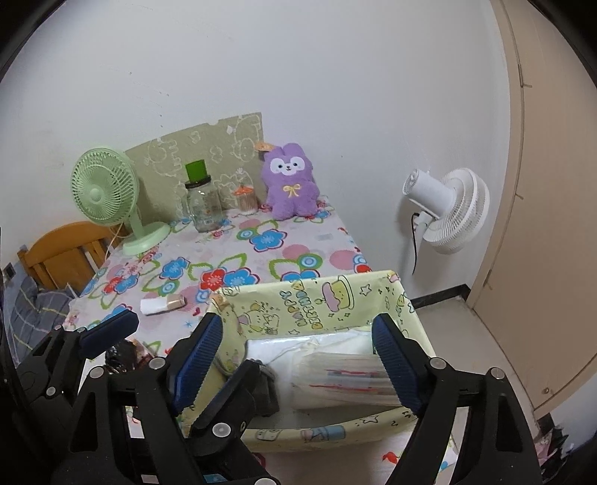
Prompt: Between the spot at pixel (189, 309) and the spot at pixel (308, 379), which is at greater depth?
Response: From the camera's viewpoint, the farther of the spot at pixel (189, 309) and the spot at pixel (308, 379) is the spot at pixel (189, 309).

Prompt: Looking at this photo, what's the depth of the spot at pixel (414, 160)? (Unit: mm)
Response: The camera sees the spot at pixel (414, 160) at a depth of 682 mm.

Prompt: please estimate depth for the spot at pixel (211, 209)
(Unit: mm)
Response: The depth of the spot at pixel (211, 209) is 561 mm.

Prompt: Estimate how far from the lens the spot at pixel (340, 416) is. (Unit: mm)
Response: The depth of the spot at pixel (340, 416) is 193 mm.

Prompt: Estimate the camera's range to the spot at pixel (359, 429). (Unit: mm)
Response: The spot at pixel (359, 429) is at a depth of 112 mm.

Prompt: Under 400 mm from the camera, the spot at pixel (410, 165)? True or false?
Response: False.

